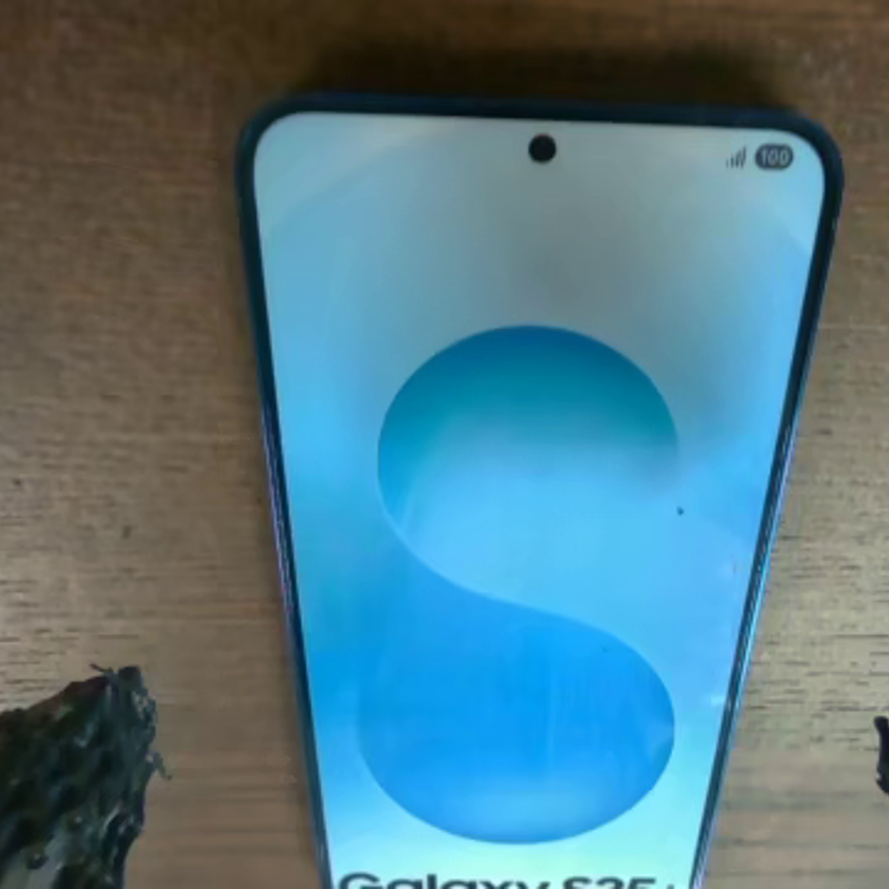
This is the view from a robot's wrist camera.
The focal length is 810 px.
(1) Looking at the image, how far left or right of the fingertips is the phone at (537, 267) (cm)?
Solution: right 0.1
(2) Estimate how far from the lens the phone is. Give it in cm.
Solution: 10.2
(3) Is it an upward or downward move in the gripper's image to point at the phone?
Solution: up
